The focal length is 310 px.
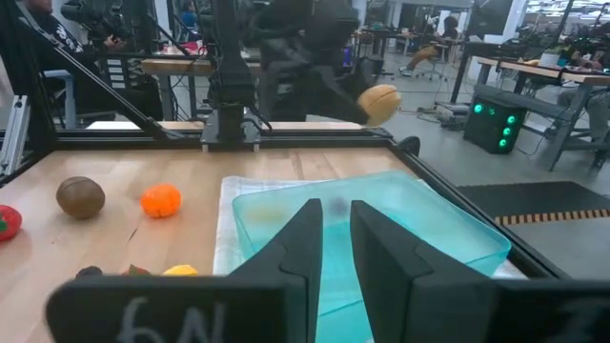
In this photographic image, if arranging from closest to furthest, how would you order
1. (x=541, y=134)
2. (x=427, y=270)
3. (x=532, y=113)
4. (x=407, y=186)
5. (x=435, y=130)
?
(x=427, y=270), (x=407, y=186), (x=541, y=134), (x=532, y=113), (x=435, y=130)

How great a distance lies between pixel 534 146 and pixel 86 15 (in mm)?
3615

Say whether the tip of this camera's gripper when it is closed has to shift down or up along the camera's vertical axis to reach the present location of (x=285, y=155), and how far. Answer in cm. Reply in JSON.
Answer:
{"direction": "up", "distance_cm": 4.5}

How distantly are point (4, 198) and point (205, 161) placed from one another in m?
0.298

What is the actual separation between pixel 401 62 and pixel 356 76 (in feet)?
17.610

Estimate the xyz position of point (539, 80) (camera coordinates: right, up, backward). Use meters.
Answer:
(2.286, 0.850, -2.954)

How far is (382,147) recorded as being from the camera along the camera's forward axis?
0.728 meters

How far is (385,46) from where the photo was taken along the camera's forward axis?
5197 millimetres

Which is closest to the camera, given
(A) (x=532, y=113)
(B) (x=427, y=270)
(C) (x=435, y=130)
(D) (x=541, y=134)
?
(B) (x=427, y=270)

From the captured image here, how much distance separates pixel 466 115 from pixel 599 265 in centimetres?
221.9

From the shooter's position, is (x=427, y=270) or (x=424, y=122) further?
(x=424, y=122)

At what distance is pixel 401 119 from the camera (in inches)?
146.80

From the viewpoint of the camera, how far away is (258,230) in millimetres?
396

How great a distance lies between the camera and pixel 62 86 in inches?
73.12

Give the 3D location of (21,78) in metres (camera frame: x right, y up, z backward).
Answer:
(-0.500, 0.158, -0.540)

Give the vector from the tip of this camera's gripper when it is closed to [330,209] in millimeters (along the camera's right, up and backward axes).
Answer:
(26, -39, -324)

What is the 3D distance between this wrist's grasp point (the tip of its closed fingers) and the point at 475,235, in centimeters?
31.8

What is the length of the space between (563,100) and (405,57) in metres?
2.915

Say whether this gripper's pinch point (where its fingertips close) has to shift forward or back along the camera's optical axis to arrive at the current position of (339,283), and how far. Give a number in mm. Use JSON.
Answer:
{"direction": "forward", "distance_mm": 235}

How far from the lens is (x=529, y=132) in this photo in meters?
3.037

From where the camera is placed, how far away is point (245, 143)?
0.655 m

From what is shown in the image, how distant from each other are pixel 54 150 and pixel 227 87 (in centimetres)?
36.4

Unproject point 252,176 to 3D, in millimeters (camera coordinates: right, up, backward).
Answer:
(-94, -15, -561)

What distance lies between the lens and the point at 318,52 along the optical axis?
0.381 metres

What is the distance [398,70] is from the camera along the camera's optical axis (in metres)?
5.199

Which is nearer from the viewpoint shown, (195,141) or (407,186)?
(407,186)

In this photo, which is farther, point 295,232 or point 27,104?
point 27,104
